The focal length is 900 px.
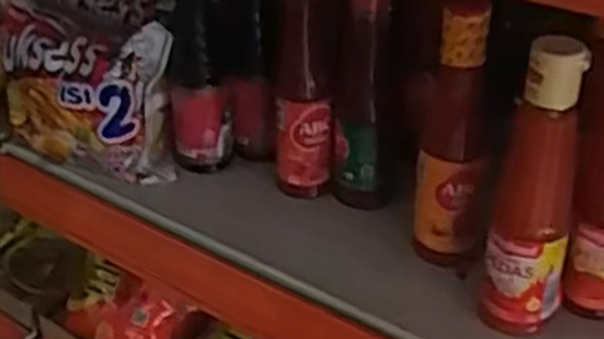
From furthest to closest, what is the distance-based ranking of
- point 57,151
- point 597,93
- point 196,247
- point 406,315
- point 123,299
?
1. point 123,299
2. point 57,151
3. point 196,247
4. point 406,315
5. point 597,93

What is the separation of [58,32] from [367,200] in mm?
240

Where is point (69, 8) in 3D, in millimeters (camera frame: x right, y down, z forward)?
(-174, -121, 670)

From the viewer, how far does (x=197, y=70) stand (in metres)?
0.600

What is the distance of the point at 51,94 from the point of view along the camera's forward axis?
608 mm

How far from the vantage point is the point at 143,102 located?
606 mm

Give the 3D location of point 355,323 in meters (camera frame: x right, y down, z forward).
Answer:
(0.030, 0.087, 0.511)

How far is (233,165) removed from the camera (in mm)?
635

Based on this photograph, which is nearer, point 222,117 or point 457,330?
point 457,330

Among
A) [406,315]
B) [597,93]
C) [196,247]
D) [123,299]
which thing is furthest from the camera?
[123,299]

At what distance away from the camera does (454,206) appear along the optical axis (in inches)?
20.58

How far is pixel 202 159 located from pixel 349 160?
0.112 metres

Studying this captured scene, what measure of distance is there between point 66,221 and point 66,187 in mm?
25

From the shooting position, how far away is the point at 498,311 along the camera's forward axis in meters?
0.491

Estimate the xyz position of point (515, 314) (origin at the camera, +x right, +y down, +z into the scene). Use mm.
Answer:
(113, 77, 485)

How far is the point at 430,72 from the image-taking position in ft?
1.967

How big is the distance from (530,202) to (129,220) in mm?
257

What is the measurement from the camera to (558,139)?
20.21 inches

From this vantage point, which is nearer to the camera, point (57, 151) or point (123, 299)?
point (57, 151)

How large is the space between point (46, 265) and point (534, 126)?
1.620 feet

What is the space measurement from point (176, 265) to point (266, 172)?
10.3 centimetres

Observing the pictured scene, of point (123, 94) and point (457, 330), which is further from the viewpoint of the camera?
point (123, 94)

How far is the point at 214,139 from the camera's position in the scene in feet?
2.032
